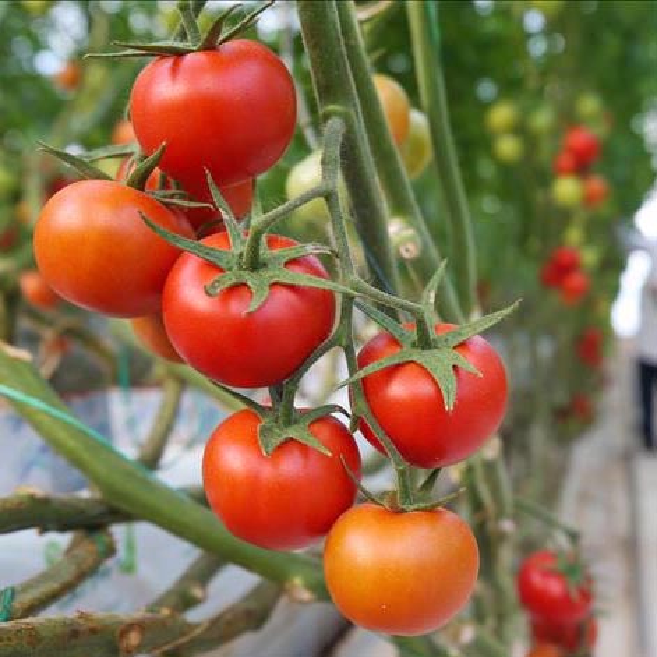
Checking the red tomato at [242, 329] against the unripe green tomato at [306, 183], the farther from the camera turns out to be the unripe green tomato.
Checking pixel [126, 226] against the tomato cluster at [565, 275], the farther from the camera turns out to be the tomato cluster at [565, 275].
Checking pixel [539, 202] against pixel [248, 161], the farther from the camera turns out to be pixel [539, 202].
